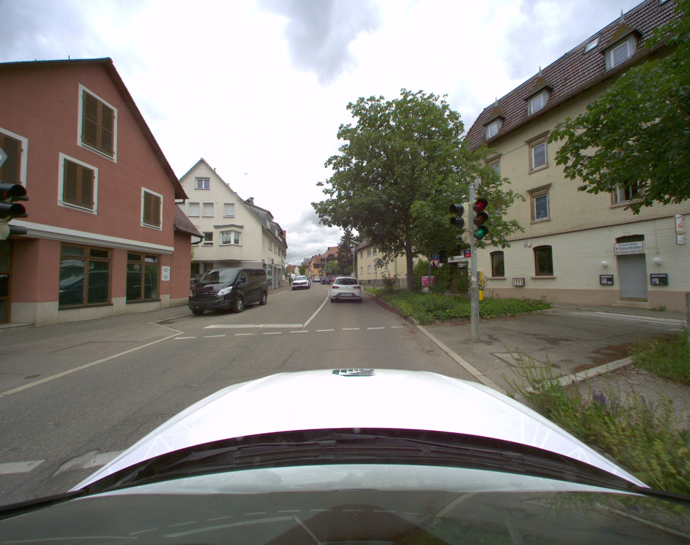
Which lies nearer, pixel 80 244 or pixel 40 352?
pixel 40 352

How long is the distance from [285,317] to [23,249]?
8.19 metres

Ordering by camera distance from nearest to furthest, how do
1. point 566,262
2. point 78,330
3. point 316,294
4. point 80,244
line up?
point 78,330 < point 80,244 < point 566,262 < point 316,294

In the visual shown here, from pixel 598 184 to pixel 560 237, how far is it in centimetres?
1243

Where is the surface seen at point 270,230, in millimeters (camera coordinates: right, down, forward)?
(-9472, -4739, 30801)

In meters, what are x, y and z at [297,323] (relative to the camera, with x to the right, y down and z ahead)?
(-1.58, 1.57, 7.80)

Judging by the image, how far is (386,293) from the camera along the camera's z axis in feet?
50.9

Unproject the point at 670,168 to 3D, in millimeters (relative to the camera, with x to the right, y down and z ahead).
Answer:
(5164, -1630, 4153)

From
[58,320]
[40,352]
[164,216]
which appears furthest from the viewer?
[164,216]

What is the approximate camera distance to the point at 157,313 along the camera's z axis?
1088cm

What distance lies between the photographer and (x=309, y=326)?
288 inches

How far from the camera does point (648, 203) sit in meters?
5.54

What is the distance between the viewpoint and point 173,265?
1335 centimetres

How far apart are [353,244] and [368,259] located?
9167mm

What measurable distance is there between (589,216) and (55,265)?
23.4 meters

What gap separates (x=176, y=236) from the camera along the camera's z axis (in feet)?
44.6

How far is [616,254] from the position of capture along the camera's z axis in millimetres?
13106

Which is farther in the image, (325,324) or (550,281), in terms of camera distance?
(550,281)

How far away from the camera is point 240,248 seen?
80.7 feet

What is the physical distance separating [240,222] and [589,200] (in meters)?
26.0

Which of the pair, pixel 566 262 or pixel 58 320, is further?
pixel 566 262

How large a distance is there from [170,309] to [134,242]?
3299 millimetres

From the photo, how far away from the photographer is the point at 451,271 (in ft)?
75.8
